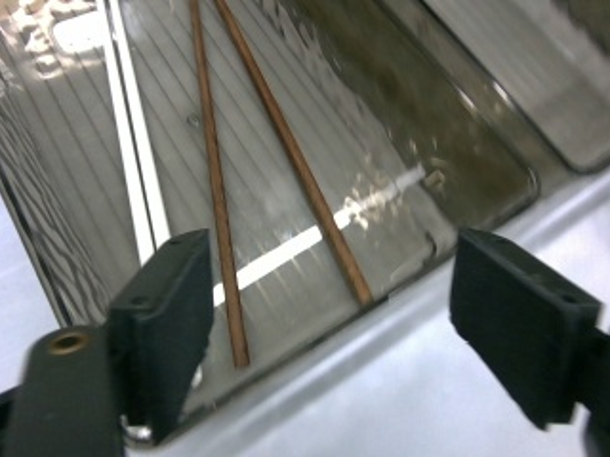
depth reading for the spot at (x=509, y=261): 8.1 cm.
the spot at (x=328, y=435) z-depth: 17.7 cm.
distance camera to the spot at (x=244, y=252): 19.8 cm.
